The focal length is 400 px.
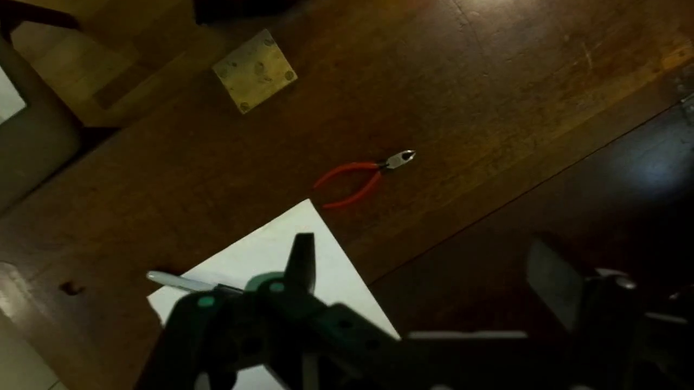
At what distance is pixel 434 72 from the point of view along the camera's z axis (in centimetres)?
47.3

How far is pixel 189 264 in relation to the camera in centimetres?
52.6

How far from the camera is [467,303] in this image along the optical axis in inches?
20.58

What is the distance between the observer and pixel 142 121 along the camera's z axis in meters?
0.497

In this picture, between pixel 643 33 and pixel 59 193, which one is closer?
pixel 643 33

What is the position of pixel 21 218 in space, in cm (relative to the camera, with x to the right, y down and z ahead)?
(-43.2, 2.9, 52.5)

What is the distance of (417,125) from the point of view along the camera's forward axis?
0.485m

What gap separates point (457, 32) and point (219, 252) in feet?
1.316

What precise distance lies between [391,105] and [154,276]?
375 millimetres

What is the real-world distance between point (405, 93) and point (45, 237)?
0.505 metres

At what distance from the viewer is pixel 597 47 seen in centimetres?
46.4

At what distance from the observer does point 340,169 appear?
1.624ft

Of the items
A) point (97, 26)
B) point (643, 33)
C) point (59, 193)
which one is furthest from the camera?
point (97, 26)

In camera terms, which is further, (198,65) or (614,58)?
(198,65)

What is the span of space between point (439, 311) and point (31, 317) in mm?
560

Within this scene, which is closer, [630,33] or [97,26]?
[630,33]

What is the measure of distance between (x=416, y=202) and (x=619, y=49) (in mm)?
294

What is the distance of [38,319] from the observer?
551 millimetres

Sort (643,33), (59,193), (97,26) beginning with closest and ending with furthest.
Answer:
(643,33), (59,193), (97,26)

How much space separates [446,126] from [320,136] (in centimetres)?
15.4

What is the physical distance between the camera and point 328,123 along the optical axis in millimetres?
488

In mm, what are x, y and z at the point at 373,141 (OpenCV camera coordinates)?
(29, -69, 490)

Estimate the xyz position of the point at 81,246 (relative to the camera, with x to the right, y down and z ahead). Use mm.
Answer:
(-356, 65, 528)
